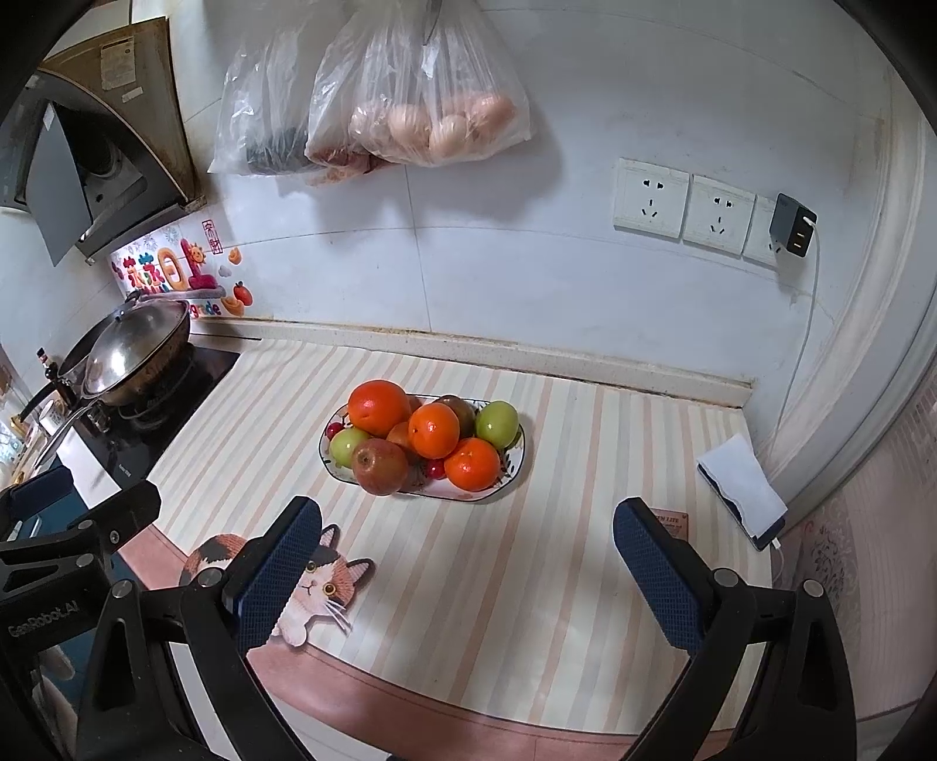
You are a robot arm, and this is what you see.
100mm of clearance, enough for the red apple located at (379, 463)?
Yes
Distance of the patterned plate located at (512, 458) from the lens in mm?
445mm
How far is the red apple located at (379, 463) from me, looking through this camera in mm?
373mm
